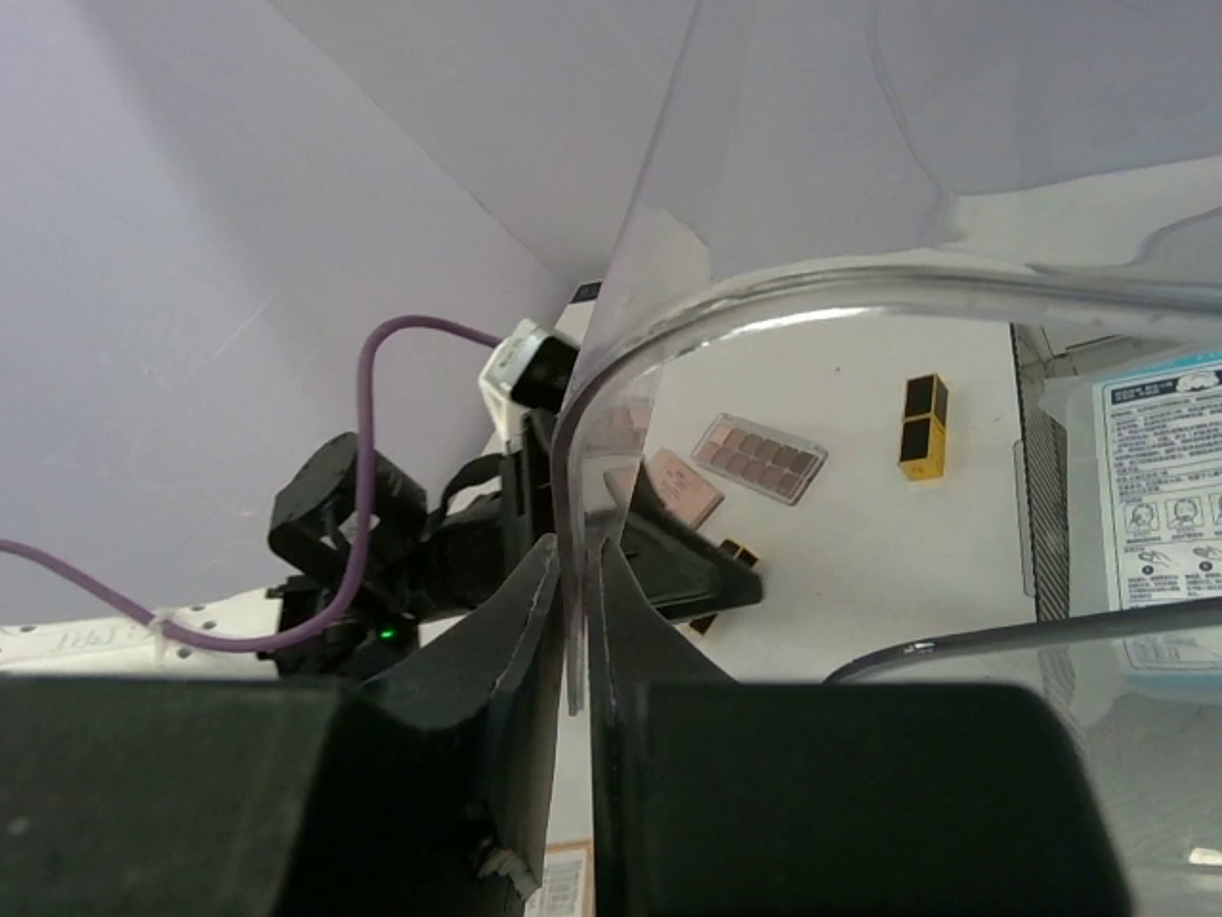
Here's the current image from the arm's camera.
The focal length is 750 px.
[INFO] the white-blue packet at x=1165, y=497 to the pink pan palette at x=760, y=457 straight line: 37.6 centimeters
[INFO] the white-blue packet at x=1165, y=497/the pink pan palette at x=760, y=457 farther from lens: the pink pan palette
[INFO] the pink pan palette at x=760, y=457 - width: 5.6 centimeters
